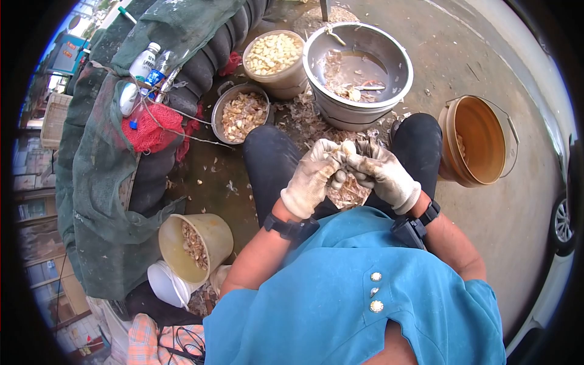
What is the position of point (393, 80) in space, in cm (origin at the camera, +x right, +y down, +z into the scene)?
(29.9, -33.3, 46.1)

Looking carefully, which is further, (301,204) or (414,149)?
(414,149)

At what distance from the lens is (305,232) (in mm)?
352

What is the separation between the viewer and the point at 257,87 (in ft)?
2.299

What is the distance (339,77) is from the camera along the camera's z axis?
50.7cm

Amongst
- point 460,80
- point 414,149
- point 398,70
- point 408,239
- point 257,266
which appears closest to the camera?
point 408,239

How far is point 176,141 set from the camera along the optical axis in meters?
0.640

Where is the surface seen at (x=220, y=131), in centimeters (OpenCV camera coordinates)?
(-35.3, -24.9, 77.1)

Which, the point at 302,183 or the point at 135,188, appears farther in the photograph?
the point at 135,188

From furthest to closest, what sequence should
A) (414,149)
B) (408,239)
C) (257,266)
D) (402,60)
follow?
(402,60), (414,149), (257,266), (408,239)

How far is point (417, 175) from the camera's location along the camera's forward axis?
1.130ft

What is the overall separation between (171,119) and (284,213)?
382 millimetres

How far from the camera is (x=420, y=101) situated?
0.724m

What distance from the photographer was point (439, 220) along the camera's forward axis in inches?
9.61

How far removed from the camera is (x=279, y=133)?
42.8 cm

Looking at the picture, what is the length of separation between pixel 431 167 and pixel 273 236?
356 mm

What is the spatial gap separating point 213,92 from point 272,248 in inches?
39.96

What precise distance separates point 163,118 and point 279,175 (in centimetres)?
33.9

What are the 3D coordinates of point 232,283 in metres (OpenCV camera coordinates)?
(-0.118, 0.175, 0.289)

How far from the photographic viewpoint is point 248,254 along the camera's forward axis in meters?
0.306

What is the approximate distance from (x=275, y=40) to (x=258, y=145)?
1.791ft

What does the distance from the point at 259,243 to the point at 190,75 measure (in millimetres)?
586

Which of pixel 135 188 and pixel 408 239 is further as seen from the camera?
pixel 135 188
